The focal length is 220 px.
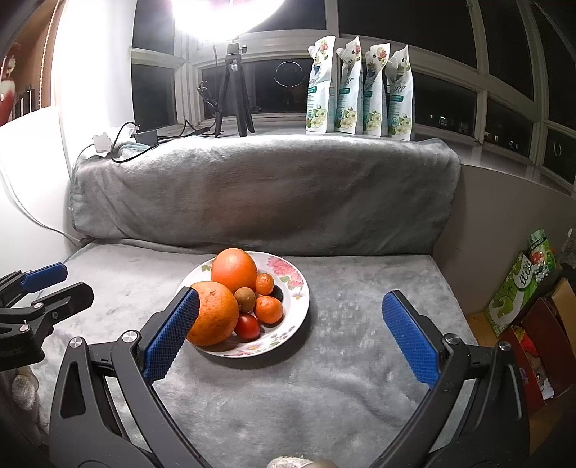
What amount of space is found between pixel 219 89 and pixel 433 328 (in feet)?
1.596

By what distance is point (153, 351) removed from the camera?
61 millimetres

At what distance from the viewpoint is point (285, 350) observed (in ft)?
0.758

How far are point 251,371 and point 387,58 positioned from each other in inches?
22.96

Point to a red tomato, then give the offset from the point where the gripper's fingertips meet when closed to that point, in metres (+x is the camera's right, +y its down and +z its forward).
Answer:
(247, 326), offset (-0.049, 0.076, 0.102)

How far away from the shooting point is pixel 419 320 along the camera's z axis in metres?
0.078

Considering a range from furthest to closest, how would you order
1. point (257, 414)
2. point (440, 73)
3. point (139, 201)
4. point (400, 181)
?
1. point (440, 73)
2. point (139, 201)
3. point (400, 181)
4. point (257, 414)

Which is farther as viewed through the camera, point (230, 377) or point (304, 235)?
point (304, 235)

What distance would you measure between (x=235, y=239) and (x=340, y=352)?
249mm

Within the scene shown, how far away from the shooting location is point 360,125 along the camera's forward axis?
0.437 metres

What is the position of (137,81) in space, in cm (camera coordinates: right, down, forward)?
(-63.4, -61.0, 61.0)

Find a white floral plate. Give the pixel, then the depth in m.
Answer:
[293,269], 0.310 m

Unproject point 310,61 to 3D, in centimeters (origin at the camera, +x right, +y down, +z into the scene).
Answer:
(10.1, -79.6, 84.0)

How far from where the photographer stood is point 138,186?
1.087 ft

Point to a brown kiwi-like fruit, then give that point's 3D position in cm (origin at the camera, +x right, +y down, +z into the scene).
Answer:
(245, 299), at (-5.1, 8.3, 24.1)

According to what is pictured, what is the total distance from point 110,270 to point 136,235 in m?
0.102

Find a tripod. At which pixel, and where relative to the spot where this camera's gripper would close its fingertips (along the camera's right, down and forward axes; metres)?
[238,90], offset (-0.098, -0.299, 0.230)

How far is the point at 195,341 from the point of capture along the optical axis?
0.617 ft

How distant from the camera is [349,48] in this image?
36.7 cm

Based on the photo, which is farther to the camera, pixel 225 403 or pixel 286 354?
pixel 286 354

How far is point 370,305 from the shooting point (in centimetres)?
28.1
